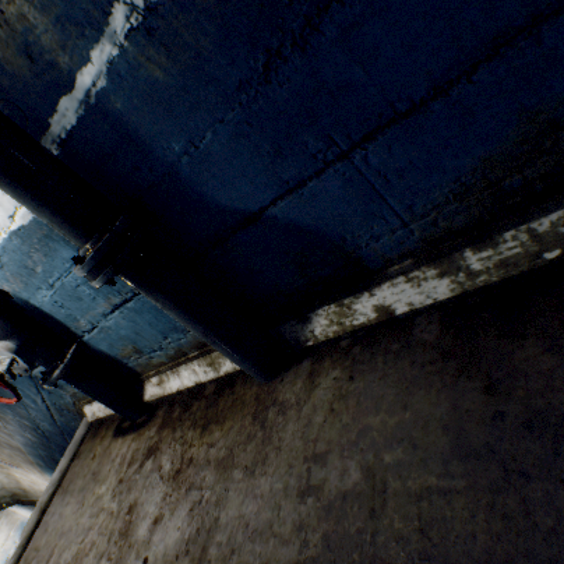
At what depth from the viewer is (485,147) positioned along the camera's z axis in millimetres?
1245

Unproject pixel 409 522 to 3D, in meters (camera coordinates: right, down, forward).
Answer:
(0.32, 0.62, 1.16)

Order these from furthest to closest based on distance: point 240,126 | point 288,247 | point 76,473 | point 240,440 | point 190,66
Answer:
point 76,473 > point 240,440 > point 288,247 > point 240,126 > point 190,66

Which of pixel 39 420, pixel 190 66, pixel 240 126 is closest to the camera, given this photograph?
pixel 190 66

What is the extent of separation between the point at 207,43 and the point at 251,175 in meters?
0.40

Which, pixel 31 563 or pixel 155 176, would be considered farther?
pixel 31 563

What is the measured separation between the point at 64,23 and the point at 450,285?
1.40m

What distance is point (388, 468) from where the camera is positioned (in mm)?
1300

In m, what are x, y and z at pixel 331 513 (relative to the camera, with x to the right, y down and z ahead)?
(0.14, 0.69, 1.33)

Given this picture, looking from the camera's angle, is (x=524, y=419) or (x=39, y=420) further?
(x=39, y=420)

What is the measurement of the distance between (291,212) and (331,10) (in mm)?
609

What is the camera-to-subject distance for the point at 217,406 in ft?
7.15

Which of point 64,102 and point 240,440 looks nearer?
point 64,102

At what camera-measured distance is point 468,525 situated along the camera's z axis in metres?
1.06

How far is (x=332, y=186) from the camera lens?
1426 mm

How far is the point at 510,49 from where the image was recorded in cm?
108

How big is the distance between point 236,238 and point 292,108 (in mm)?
552

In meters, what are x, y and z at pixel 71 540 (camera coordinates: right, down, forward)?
(-1.19, 1.46, 2.35)

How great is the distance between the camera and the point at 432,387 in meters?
1.38

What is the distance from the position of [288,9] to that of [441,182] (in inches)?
24.5

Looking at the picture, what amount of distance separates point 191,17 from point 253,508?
1544mm

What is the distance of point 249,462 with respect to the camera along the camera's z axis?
5.70 ft

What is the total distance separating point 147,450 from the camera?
7.90ft
